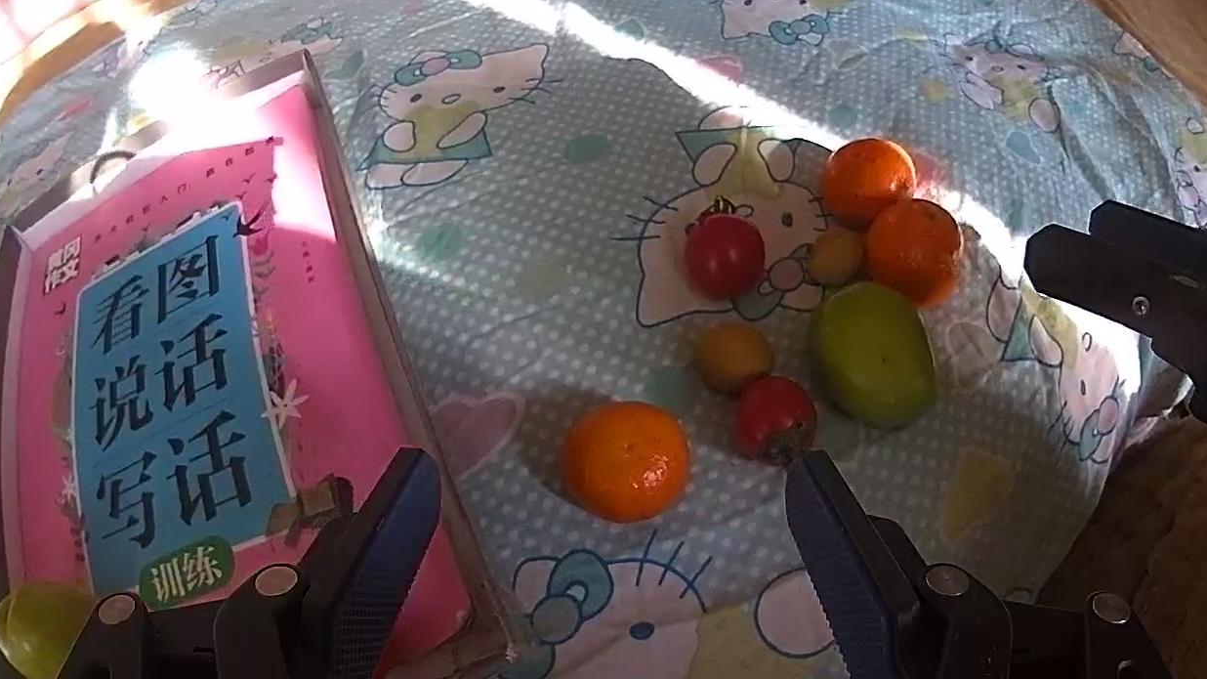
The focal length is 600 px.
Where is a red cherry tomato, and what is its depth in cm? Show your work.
Location: (726, 251)
Endpoints: (724, 213), (724, 298)
Size in the image = 298 − 213 = 85 px
Actual size ≈ 3.2 cm
Distance from the camera = focal length × actual size / size in the image = 600 × 3.2 / 85 = 22.6 cm
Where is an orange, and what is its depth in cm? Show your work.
Location: (628, 453)
Endpoints: (561, 462), (688, 462)
Size in the image = 688 − 561 = 127 px
Actual size ≈ 3.8 cm
Distance from the camera = focal length × actual size / size in the image = 600 × 3.8 / 127 = 18.0 cm
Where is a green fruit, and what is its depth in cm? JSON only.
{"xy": [866, 330], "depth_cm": 18.7}
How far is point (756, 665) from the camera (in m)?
0.159
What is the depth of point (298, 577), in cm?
7.0
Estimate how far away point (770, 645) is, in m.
0.162
